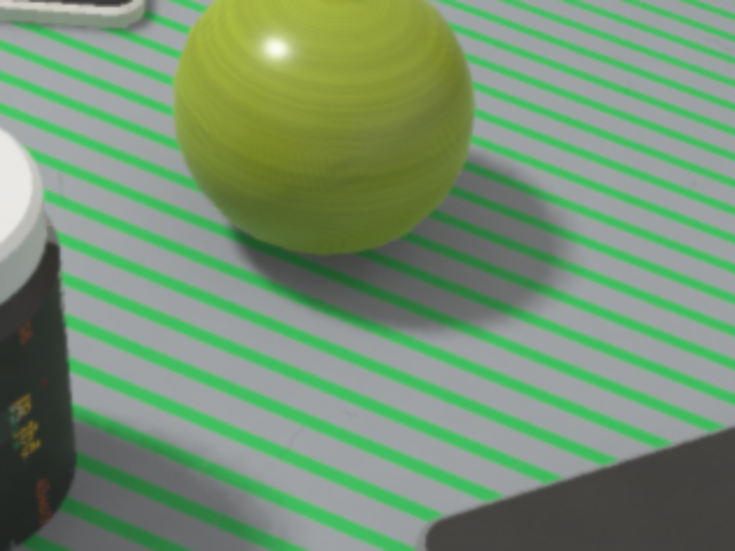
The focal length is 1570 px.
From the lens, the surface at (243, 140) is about 41.6cm away.
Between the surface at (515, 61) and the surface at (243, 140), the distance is 15.4cm.
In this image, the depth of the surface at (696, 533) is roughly 39.0cm.
